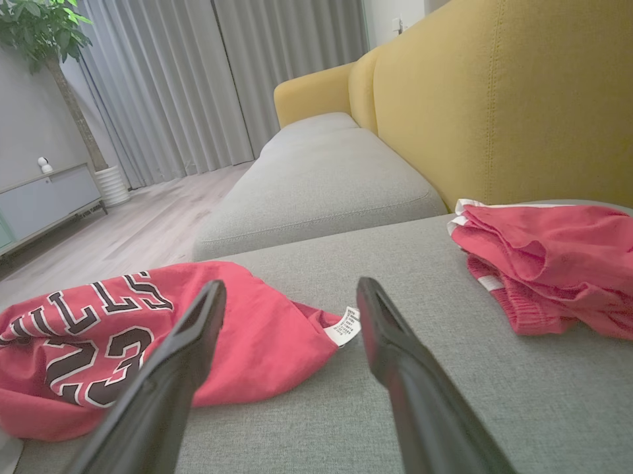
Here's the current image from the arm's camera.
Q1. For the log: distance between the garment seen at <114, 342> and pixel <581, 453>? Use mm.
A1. Approximately 316 mm.

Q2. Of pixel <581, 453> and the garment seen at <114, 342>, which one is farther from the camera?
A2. The garment seen at <114, 342>.

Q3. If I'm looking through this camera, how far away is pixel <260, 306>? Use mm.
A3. Approximately 276 mm.

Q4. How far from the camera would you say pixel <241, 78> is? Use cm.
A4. Approximately 356.9 cm.

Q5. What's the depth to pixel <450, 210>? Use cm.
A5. Approximately 70.4 cm.

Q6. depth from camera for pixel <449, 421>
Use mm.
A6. Approximately 63 mm.

